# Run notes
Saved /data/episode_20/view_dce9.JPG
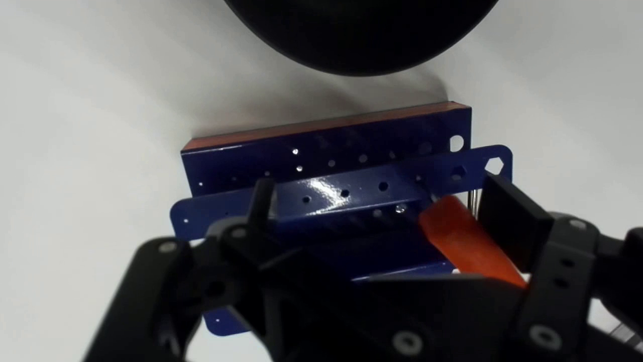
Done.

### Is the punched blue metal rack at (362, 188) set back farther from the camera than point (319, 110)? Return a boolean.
false

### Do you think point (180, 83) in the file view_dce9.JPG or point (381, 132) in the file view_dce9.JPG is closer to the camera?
From the camera's viewpoint, the closer of point (180, 83) in the file view_dce9.JPG and point (381, 132) in the file view_dce9.JPG is point (381, 132) in the file view_dce9.JPG.

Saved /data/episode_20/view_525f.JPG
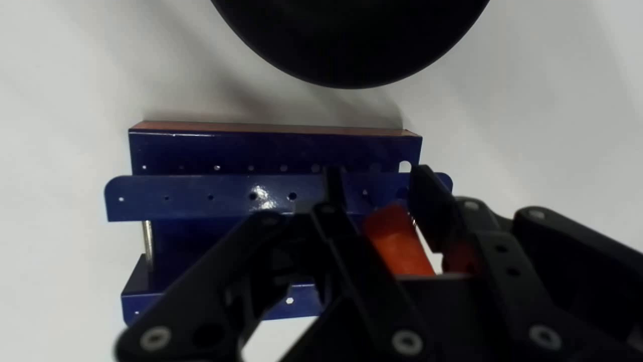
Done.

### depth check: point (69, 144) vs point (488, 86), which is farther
Given point (69, 144) and point (488, 86), the farther one from the lens is point (488, 86).

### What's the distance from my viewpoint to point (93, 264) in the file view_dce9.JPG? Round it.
The camera is separated from point (93, 264) in the file view_dce9.JPG by 30 centimeters.

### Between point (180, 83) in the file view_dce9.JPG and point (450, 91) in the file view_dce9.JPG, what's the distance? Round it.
Point (180, 83) in the file view_dce9.JPG and point (450, 91) in the file view_dce9.JPG are 21 centimeters apart.

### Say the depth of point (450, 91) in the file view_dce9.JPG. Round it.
Seen from the camera, point (450, 91) in the file view_dce9.JPG lies at a depth of 29 centimeters.

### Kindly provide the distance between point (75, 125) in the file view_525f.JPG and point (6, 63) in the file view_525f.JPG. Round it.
The straight-line distance between point (75, 125) in the file view_525f.JPG and point (6, 63) in the file view_525f.JPG is 6 centimeters.

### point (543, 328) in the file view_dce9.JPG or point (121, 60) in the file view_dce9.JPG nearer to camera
Between point (543, 328) in the file view_dce9.JPG and point (121, 60) in the file view_dce9.JPG, the lens is nearest to point (543, 328) in the file view_dce9.JPG.

